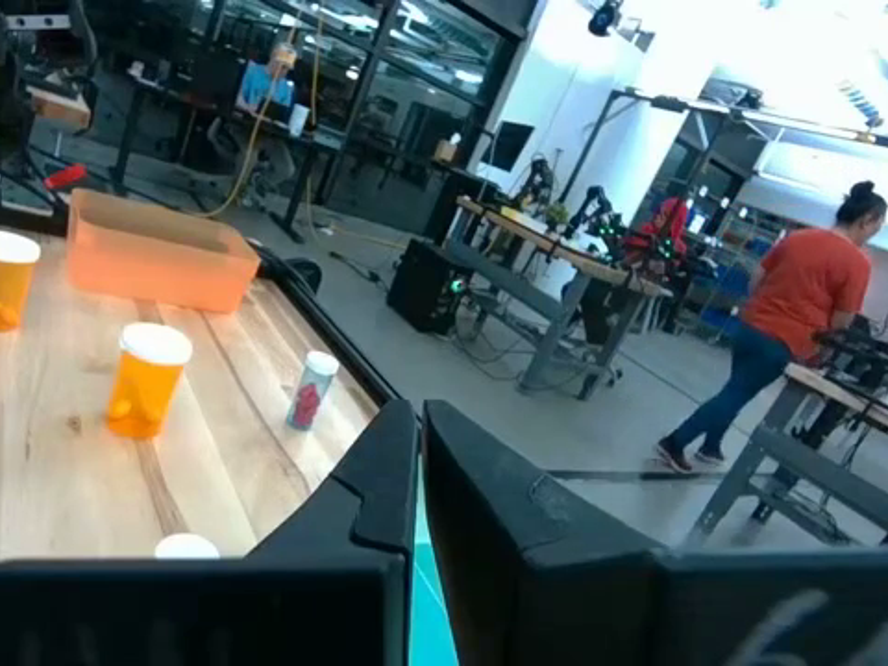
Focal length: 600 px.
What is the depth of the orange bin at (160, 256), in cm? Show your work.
Real span: about 18.0 cm
Edges: (68, 235), (253, 277)
Span in pixels = sqrt((253 - 68)^2 + (277 - 235)^2) = 190 px
Depth = focal length * real span / span in pixels = 600 * 18.0 / 190 = 56.8 cm
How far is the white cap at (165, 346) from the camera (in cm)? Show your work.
Real span: about 4.5 cm
Edges: (120, 337), (191, 351)
Span in pixels = sqrt((191 - 120)^2 + (351 - 337)^2) = 72 px
Depth = focal length * real span / span in pixels = 600 * 4.5 / 72 = 37.5 cm
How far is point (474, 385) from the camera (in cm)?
321.1
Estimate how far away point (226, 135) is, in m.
4.148
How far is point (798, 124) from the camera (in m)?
4.627
